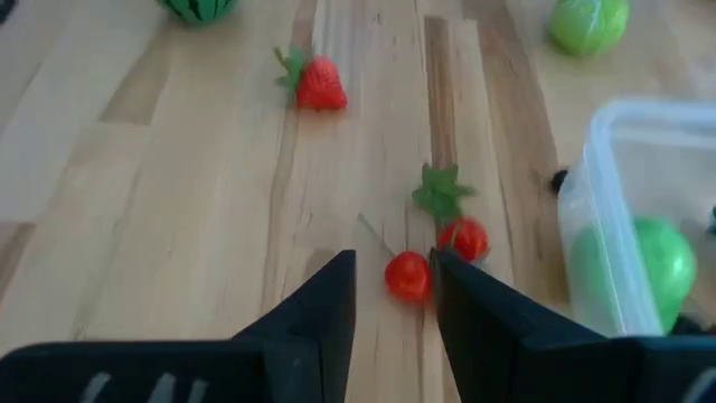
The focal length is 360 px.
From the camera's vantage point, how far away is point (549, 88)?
0.897 ft

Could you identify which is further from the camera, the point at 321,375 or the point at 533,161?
the point at 533,161

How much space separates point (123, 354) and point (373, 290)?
167mm

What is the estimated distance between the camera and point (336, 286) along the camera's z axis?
0.08m

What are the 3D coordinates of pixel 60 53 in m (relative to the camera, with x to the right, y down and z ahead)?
(-0.205, -0.102, 0.245)

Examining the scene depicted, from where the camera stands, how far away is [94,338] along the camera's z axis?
174 millimetres

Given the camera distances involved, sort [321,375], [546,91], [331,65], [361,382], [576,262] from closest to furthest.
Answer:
[321,375], [361,382], [576,262], [331,65], [546,91]

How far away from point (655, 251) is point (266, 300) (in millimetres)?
195

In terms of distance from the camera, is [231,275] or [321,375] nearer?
[321,375]

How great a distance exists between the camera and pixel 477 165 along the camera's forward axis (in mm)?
237

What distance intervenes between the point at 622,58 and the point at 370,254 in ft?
0.90

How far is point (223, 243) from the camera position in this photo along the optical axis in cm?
19.9

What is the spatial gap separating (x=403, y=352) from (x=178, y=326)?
0.11 m

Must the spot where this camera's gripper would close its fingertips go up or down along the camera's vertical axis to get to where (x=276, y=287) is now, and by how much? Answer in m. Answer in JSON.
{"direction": "down", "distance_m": 0.026}

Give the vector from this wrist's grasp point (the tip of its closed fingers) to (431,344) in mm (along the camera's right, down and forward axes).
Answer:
(26, 55, 80)

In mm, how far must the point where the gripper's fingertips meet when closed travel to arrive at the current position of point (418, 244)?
104

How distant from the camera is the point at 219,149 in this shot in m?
0.23

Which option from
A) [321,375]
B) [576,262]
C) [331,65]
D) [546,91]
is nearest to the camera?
[321,375]

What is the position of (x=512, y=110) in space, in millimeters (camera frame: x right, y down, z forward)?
(108, -67, 260)

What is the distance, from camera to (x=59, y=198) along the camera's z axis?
201 millimetres

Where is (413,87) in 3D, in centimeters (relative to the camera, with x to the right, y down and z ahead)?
(3.7, -8.3, 26.1)

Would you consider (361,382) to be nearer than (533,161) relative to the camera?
Yes

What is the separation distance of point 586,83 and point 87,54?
36.4cm

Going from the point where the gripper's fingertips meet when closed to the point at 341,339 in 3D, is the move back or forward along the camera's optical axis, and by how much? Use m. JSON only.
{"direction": "back", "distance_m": 0.032}

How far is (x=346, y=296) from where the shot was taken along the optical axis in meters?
0.08

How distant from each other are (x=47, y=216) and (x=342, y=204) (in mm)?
161

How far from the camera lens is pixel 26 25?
252 mm
